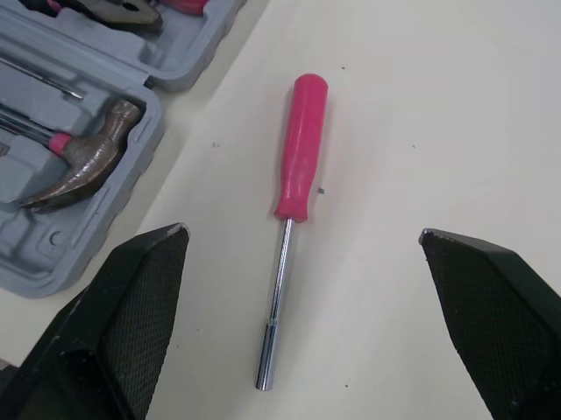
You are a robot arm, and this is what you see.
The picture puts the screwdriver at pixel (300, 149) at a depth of 18.7 centimeters.
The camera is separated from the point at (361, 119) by 21.1 centimeters.
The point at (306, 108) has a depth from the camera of 19.1 centimeters.
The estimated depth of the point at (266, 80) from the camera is 20.9 centimeters.
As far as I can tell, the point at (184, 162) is 19.4 centimeters from the camera.
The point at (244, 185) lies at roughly 19.6 centimeters from the camera.
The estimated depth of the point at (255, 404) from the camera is 17.6 centimeters.
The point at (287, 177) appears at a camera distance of 18.7 centimeters.
